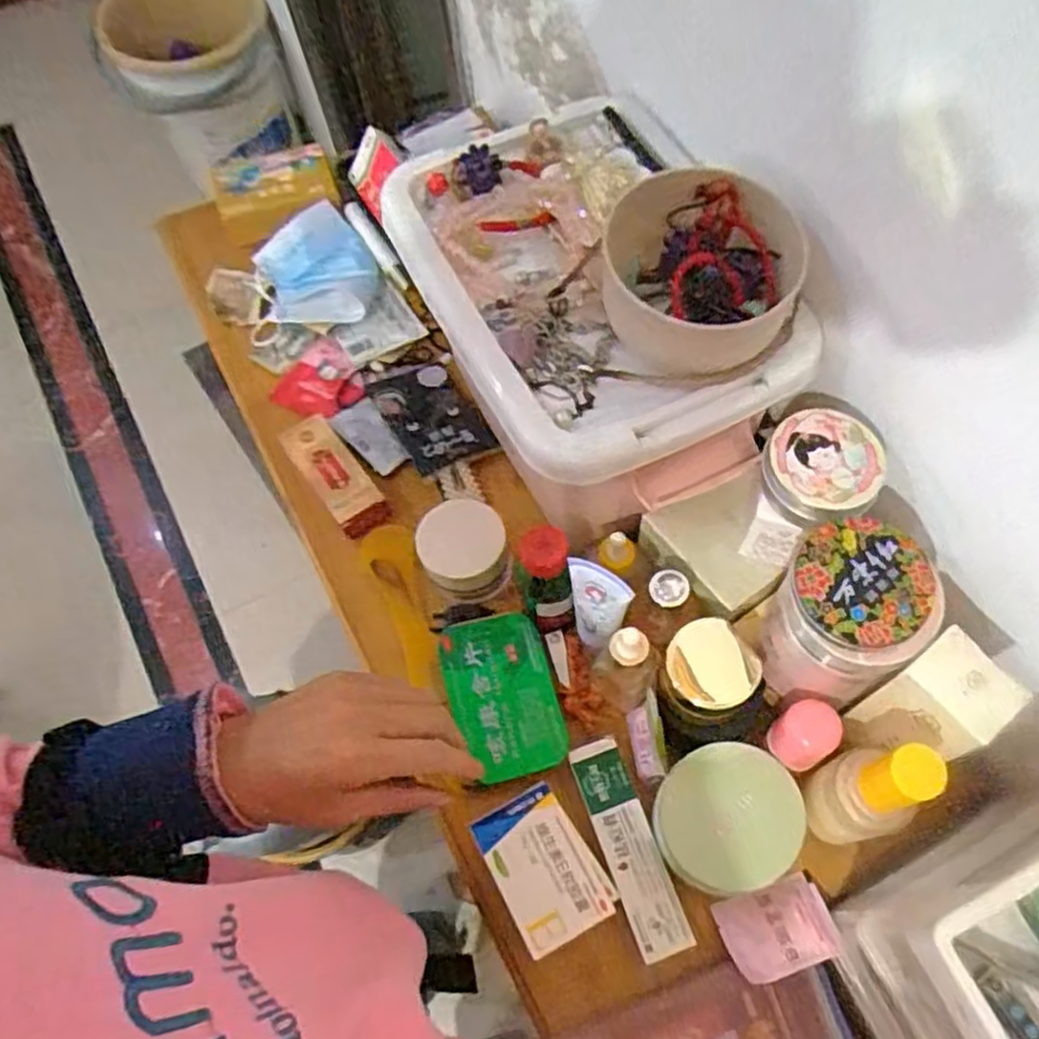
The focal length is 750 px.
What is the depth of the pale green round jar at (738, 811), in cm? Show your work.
Endpoints: (652, 822), (807, 822)
True size ≈ 9.5 cm
Size in pixels = 807 - 652 = 155 px
Distance from the camera = focal length × true size / size in pixels = 750 × 9.5 / 155 = 46.0 cm
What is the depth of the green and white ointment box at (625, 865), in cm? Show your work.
Endpoints: (586, 744), (672, 958)
True size ≈ 14.6 cm
Size in pixels = √((672 - 586)² + (958 - 744)²) = 231 px
Distance from the camera = focal length × true size / size in pixels = 750 × 14.6 / 231 = 47.4 cm
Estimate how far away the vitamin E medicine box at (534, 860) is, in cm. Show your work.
Endpoints: (502, 805), (582, 936)
True size ≈ 9.2 cm
Size in pixels = √((582 - 502)² + (936 - 805)²) = 153 px
Distance from the camera = focal length × true size / size in pixels = 750 × 9.2 / 153 = 45.1 cm
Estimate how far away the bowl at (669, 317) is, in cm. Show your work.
Endpoints: (704, 168), (704, 377)
True size ≈ 11.9 cm
Size in pixels = 377 - 168 = 209 px
Distance from the camera = focal length × true size / size in pixels = 750 × 11.9 / 209 = 42.7 cm
